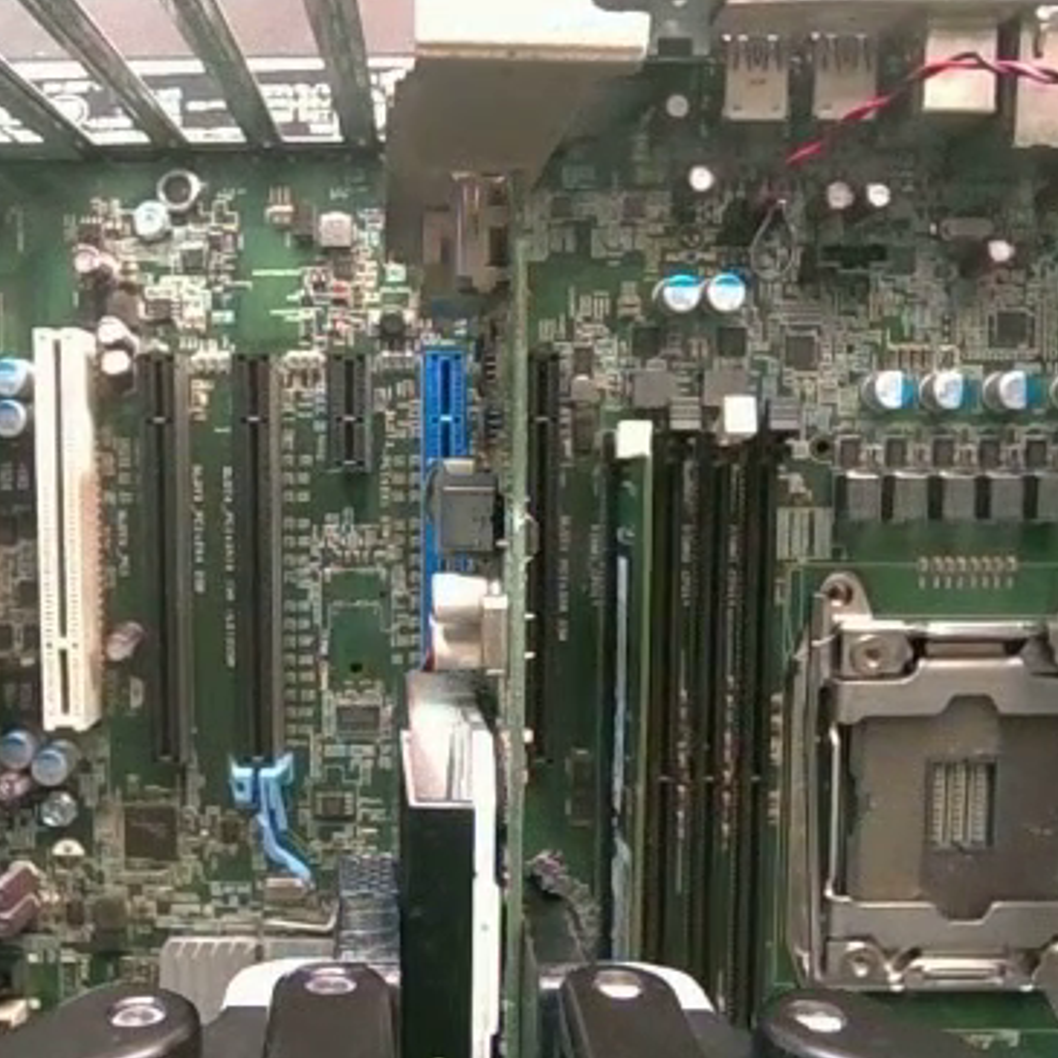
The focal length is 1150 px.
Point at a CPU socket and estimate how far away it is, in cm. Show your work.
Location: (960, 749)
Opposite edges: (959, 988), (963, 620)
Apparent span = sqrt((963 - 959)^2 + (988 - 620)^2) = 368 px
Physical span ≈ 8.4 cm
Depth = focal length * physical span / apparent span = 1150 * 8.4 / 368 = 26.2 cm
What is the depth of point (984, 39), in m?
0.22
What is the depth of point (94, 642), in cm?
25.0
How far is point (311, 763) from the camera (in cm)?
25.8
